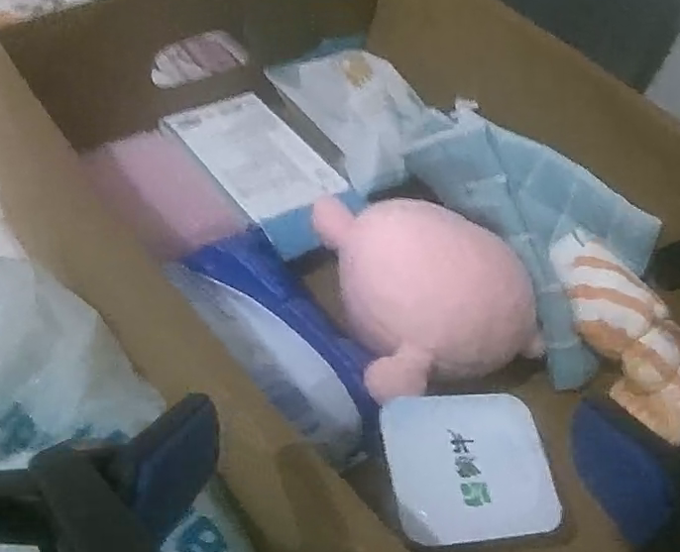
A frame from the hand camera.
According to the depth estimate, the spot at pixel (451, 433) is 27.6 centimeters from the camera.
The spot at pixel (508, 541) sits 25.1 centimeters from the camera.
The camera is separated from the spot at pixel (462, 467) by 26.7 centimeters.
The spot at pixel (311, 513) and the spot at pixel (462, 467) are 8.6 centimeters apart.
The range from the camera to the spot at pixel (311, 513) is 20.0 centimeters.
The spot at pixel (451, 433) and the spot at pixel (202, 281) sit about 12.7 centimeters from each other.
